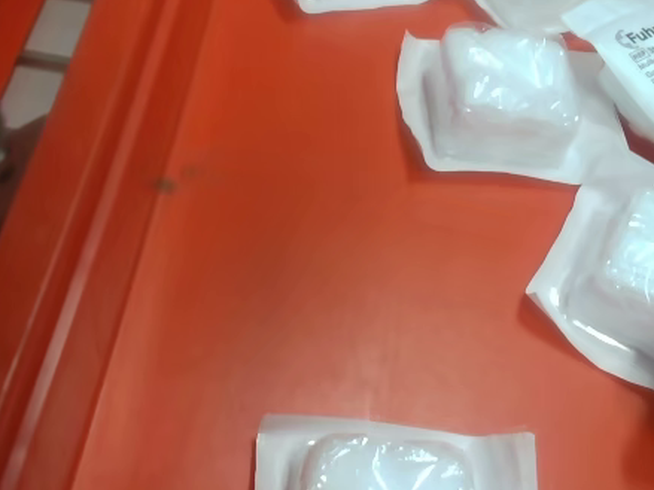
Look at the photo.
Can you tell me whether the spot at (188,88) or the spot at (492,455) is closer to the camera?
the spot at (492,455)
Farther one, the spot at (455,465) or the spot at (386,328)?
the spot at (386,328)
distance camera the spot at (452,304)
31.3 centimeters
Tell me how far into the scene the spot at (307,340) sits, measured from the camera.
29.8 centimeters
